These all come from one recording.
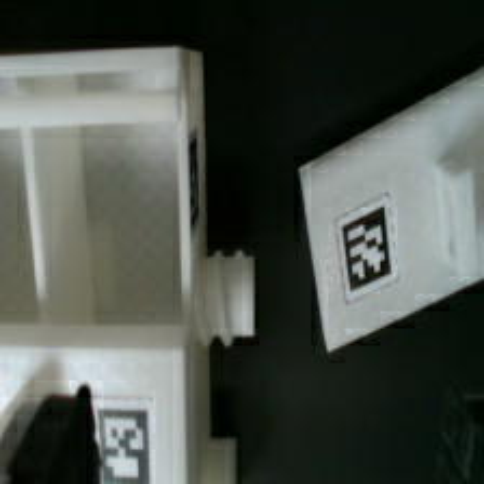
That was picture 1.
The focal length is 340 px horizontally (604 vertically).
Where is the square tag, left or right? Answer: Right
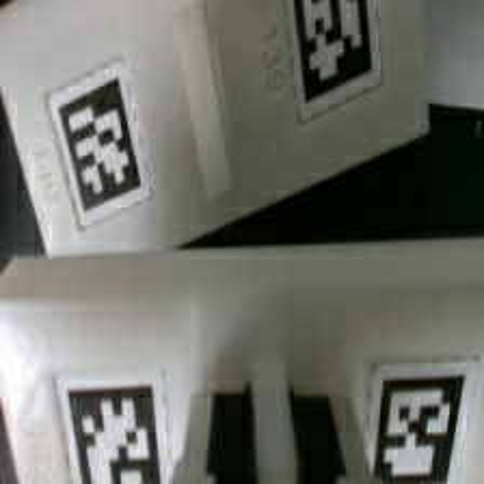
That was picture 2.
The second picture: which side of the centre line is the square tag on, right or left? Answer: Left
